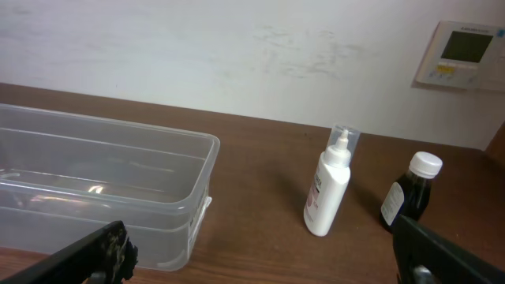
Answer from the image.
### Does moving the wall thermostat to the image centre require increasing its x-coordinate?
no

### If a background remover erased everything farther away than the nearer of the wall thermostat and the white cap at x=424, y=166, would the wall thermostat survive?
no

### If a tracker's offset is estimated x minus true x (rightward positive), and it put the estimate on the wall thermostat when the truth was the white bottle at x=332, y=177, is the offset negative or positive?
positive

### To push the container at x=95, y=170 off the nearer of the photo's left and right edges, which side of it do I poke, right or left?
right

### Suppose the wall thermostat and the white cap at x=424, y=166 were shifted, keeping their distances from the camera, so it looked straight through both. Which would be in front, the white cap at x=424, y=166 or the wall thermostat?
the white cap

